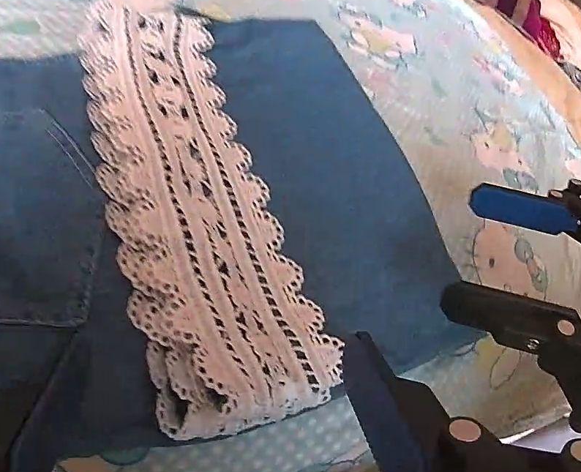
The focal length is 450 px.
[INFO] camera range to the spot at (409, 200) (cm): 25.5
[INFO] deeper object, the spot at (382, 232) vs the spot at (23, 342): spot at (382, 232)
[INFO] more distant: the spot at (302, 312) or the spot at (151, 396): spot at (302, 312)
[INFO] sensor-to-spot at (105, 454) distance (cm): 13.9
